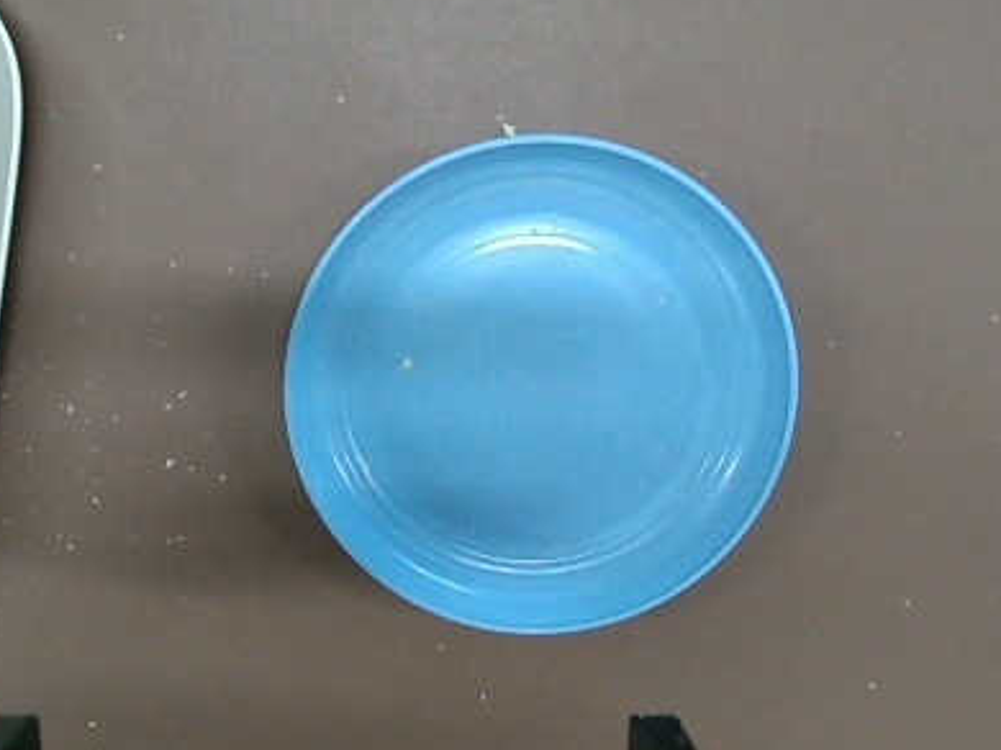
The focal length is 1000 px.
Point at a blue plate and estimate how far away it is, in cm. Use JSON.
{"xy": [542, 360], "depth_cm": 40.2}
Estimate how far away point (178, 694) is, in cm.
43.9
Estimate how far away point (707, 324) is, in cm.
39.2
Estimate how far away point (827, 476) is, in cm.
41.7
